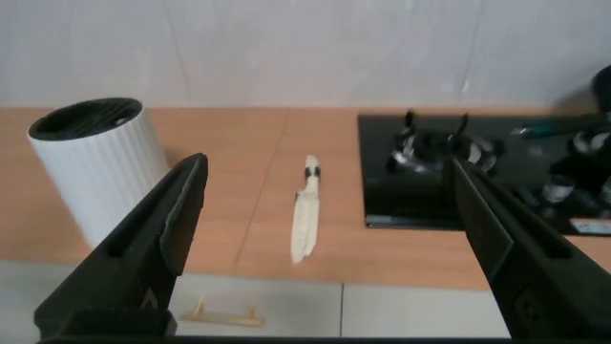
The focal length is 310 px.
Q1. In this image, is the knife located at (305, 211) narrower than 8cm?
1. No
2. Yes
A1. 2. Yes

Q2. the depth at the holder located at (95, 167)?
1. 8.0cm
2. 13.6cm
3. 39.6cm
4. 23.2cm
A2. 3. 39.6cm

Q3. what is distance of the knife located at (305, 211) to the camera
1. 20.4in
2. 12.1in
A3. 1. 20.4in

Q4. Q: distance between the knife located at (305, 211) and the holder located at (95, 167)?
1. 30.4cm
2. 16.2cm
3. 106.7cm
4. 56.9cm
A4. 1. 30.4cm

